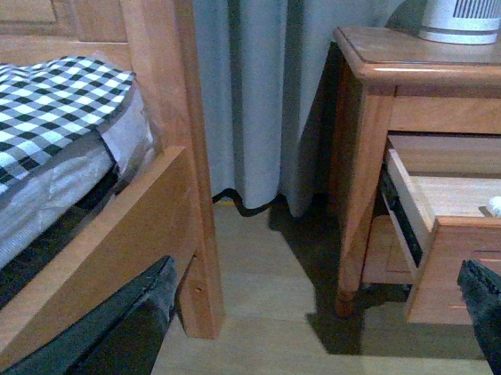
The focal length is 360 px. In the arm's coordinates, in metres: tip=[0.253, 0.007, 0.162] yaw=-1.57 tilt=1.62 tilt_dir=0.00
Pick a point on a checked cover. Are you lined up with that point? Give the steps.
Checked cover: pixel (62, 103)
Where the gripper would land if lowered straight down: below the image
Error right in the image ≈ -0.198 m
Error up in the image ≈ 0.227 m
Image right, in the arm's axes = (cos(yaw), sin(yaw)) = (cos(-1.57), sin(-1.57)) = (0.001, -1.000)
Image up, in the arm's axes = (-sin(yaw), cos(yaw)) = (1.000, 0.001)
Move = error right * image right + error up * image up = -0.198 * (0.001, -1.000) + 0.227 * (1.000, 0.001) = (0.227, 0.198) m
Goal = tip + move = (0.253, 0.007) + (0.227, 0.198) = (0.480, 0.205) m
Length of the move = sqrt(0.227^2 + 0.198^2) = 0.301 m
Lined up (within 0.02 m)? 0.301 >= 0.02, so no
